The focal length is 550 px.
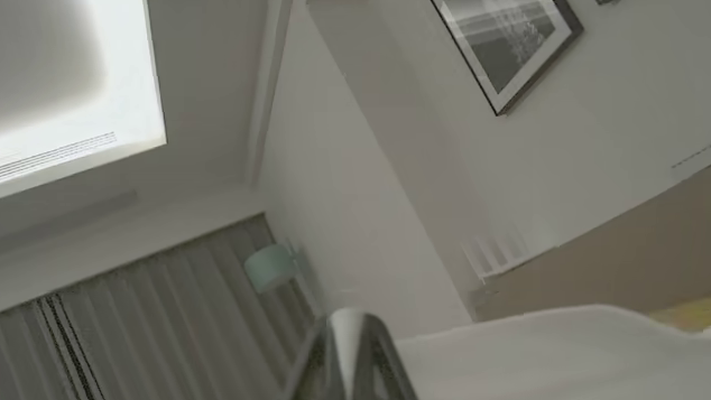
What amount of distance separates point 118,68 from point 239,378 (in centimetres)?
190.8

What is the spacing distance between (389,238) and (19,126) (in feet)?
5.927

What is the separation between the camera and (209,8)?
7.516 ft

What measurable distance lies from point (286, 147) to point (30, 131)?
4.021 feet

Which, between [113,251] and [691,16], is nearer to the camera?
[691,16]

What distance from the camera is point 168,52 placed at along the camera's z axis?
2400 mm

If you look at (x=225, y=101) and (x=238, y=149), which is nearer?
(x=225, y=101)

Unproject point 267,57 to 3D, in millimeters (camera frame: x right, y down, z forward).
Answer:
(-399, -634, 2591)

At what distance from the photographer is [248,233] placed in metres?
3.749

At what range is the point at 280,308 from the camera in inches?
141.04

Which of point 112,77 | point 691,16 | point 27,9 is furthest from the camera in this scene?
point 112,77

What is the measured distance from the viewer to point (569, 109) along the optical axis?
1.565 meters

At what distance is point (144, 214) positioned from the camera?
11.647 ft

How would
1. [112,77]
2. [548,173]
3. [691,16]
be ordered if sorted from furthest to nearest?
1. [112,77]
2. [548,173]
3. [691,16]

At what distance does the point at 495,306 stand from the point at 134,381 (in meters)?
2.430

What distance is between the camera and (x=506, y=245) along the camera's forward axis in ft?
6.327

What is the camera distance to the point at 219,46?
8.270 feet

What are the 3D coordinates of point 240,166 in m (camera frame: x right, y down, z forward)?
(-0.742, -0.211, 3.597)

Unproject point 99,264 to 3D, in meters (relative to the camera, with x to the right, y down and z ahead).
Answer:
(-1.597, 0.401, 3.348)

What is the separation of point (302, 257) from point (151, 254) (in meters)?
0.987

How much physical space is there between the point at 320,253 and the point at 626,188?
1.853 metres

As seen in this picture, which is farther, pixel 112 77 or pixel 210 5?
pixel 112 77

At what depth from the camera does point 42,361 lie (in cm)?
309.1
